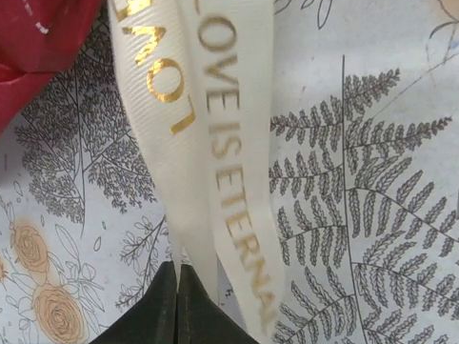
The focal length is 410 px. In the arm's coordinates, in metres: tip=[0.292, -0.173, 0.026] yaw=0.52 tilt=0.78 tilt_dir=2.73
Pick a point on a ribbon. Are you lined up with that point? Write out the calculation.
Ribbon: pixel (229, 175)
Where the gripper would land if lowered vertically: (206, 254)
Gap right in the picture ≈ 0.022 m
Gap up in the picture ≈ 0.038 m
Picture right, in the arm's axes = (cos(yaw), sin(yaw)) = (cos(0.52), sin(0.52)) = (0.868, 0.497)
Picture up, in the arm's axes = (-sin(yaw), cos(yaw)) = (-0.497, 0.868)
Move = gap right × picture right + gap up × picture up = 0.022 × (0.868, 0.497) + 0.038 × (-0.497, 0.868) = (0.000, 0.044) m
Target = tip + move = (0.292, -0.173) + (0.000, 0.044) = (0.292, -0.129) m
Distance to move = √(0.000² + 0.044²) = 0.044 m
Lined up (within 0.02 m)? 0.044 ≥ 0.02, so no
